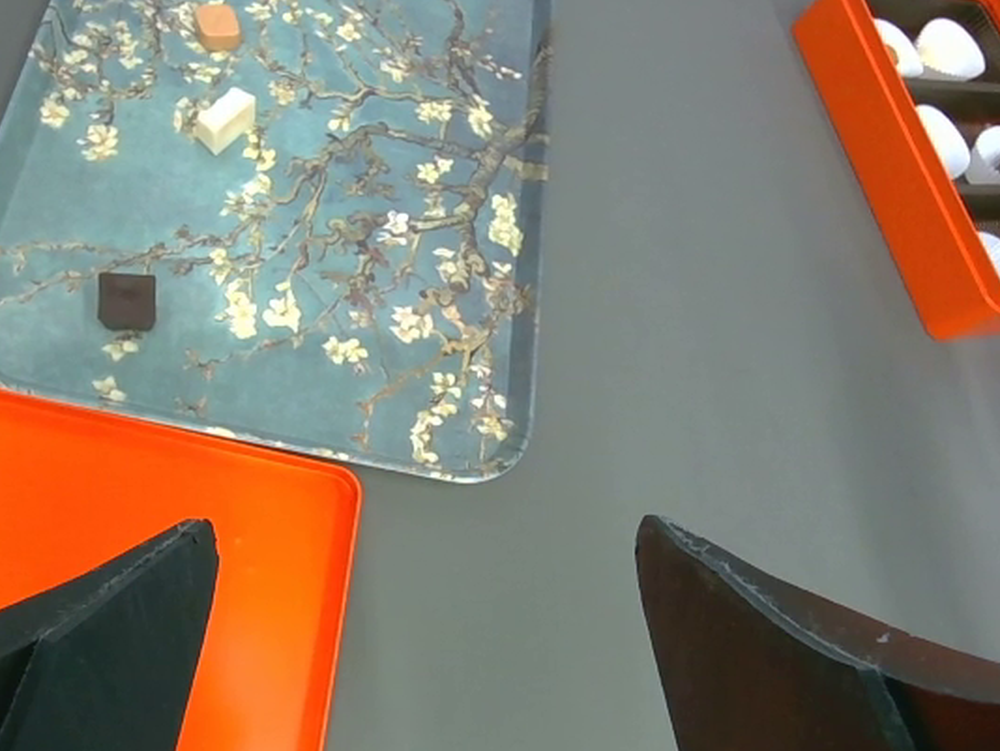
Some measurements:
Which way does the blue blossom-patterned tray at column 345, row 261 travel if it's shoved outward, away from the photo's middle, left or right?
Answer:
Left.
To move the orange tray at column 4, row 495 toward the middle of the image, do I slide it right or left?
Answer:
Right.
